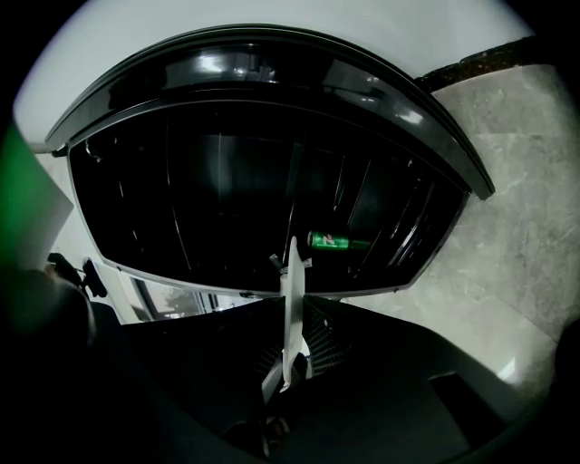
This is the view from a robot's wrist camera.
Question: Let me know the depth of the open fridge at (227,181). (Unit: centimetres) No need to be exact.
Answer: Its depth is about 38 cm.

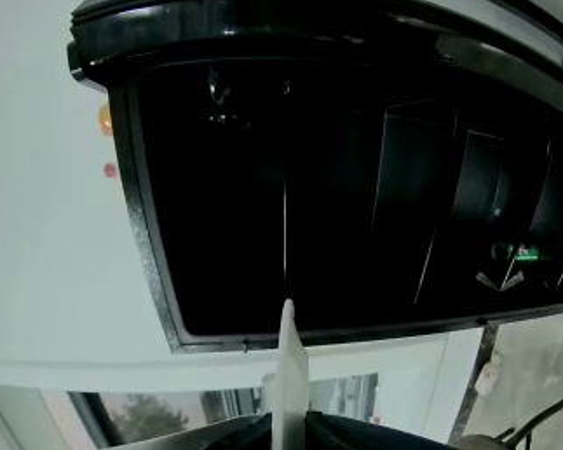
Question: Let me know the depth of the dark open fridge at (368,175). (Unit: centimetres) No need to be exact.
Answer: Its depth is about 52 cm.

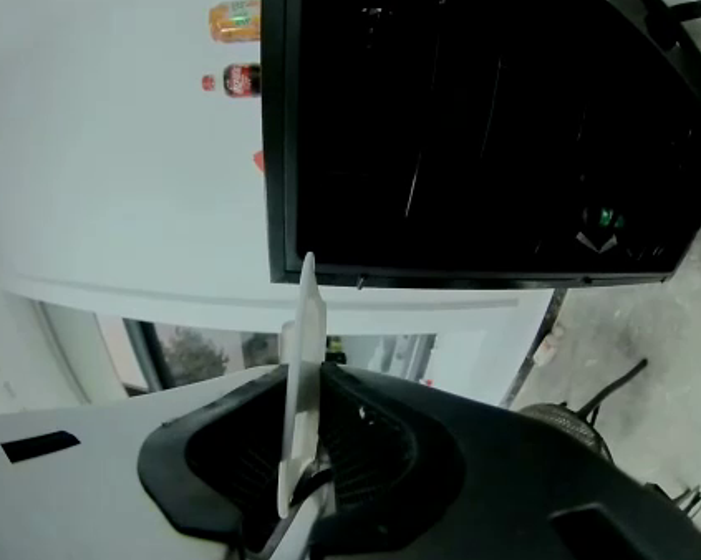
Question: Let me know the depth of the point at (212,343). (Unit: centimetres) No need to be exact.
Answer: Its depth is about 113 cm.

